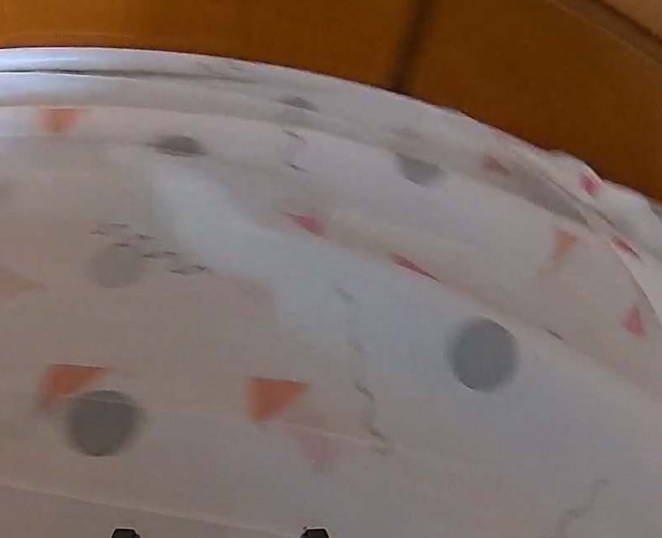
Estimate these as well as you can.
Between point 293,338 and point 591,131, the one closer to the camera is point 293,338.
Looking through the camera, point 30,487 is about 14.8 cm away.
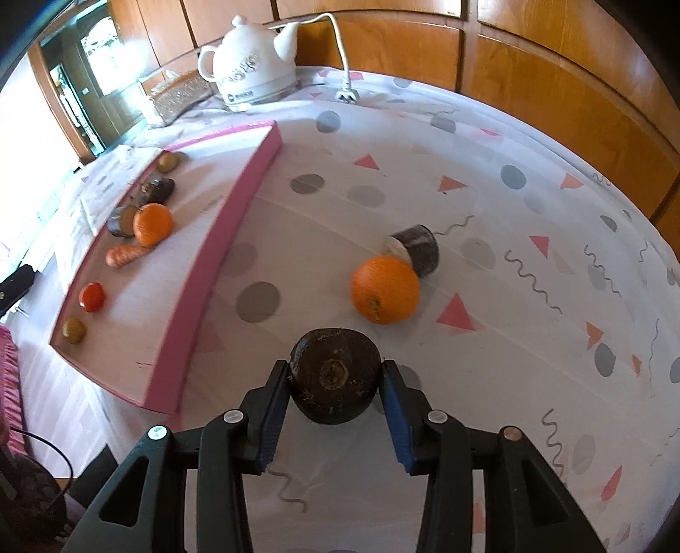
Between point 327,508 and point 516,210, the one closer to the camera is point 327,508.
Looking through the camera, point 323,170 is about 23.1 cm away.
